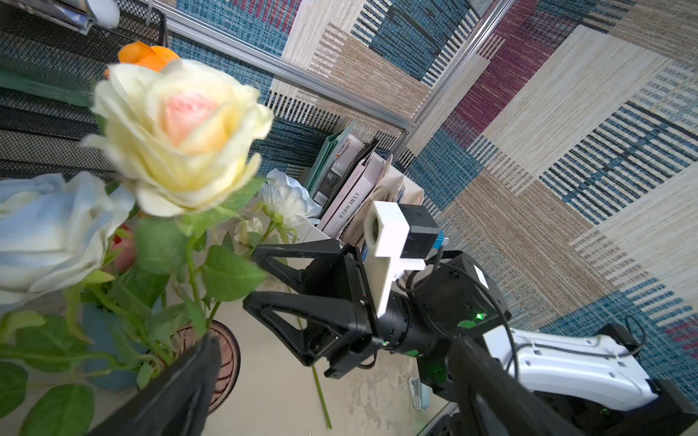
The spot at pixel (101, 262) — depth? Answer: About 14.1 centimeters from the camera.
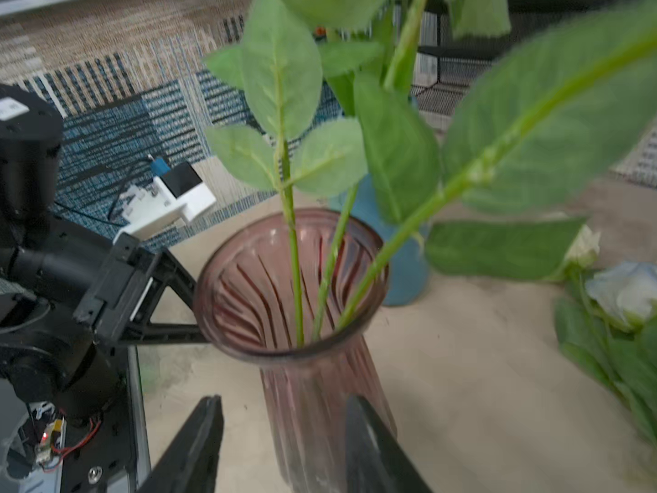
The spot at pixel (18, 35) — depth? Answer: About 37.1 centimeters from the camera.
